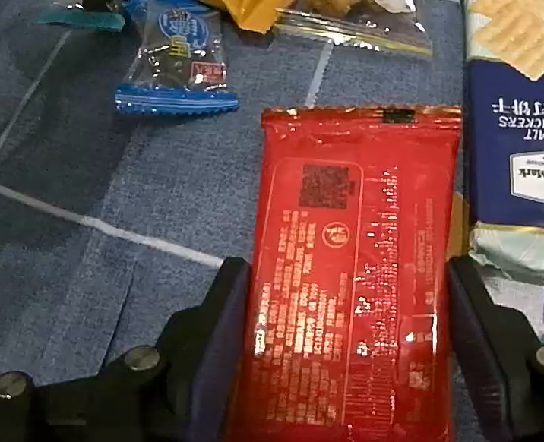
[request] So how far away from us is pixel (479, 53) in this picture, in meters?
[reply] It's about 0.133 meters away.
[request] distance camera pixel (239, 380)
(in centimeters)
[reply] 11.2 centimeters or so.
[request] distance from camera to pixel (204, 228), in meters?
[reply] The depth is 0.141 meters.
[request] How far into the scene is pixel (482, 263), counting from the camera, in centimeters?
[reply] 11.1 centimeters or so.
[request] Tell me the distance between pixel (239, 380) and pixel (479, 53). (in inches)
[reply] Just about 4.8 inches.
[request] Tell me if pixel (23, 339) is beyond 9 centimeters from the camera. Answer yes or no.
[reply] Yes.
